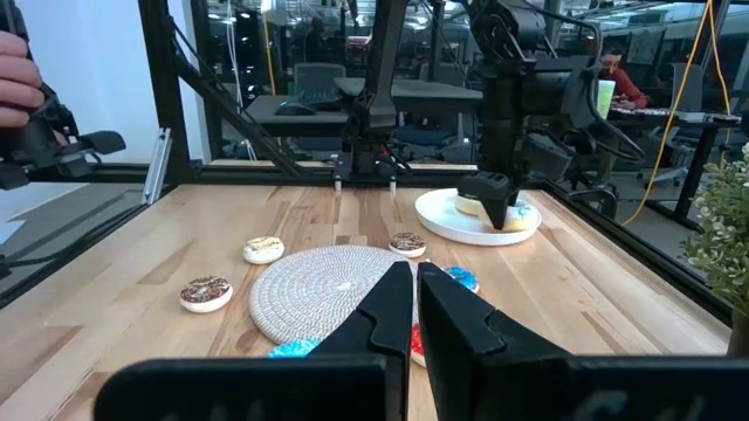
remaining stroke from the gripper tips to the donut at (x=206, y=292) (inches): 9.1
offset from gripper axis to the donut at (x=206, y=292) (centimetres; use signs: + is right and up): (-18.8, -15.4)
